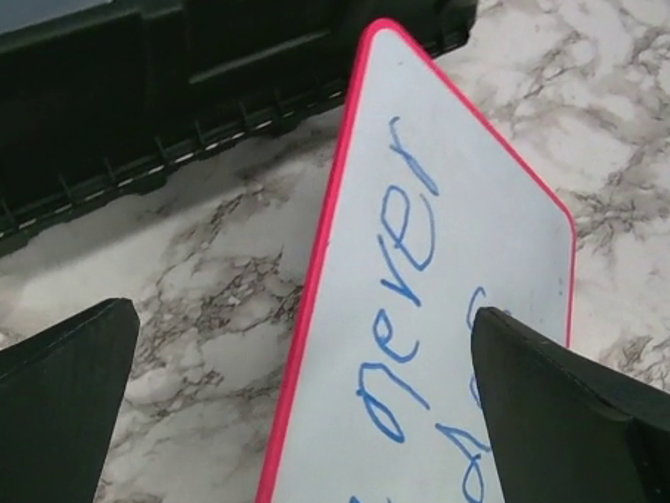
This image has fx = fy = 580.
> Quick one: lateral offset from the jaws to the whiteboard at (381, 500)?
Right: 3.7 cm.
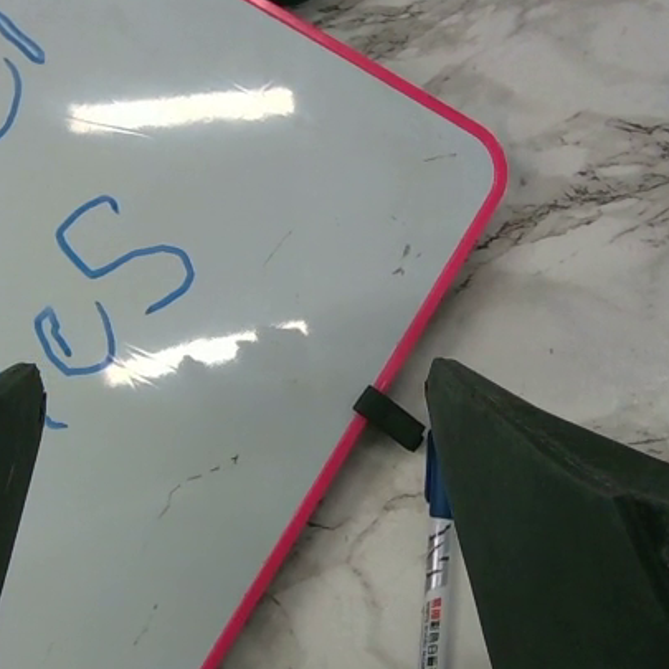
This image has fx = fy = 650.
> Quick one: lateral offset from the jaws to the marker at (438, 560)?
Right: 8.2 cm.
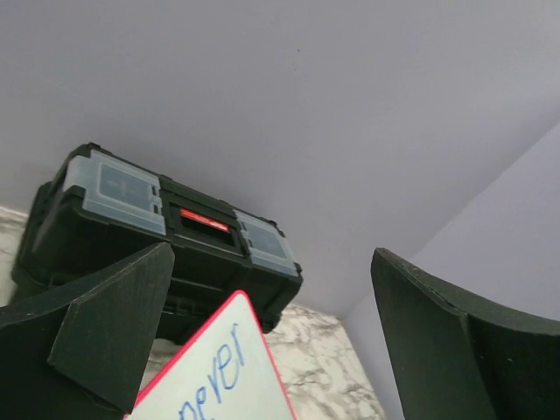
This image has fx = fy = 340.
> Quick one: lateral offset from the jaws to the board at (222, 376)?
Left: 6.7 cm.
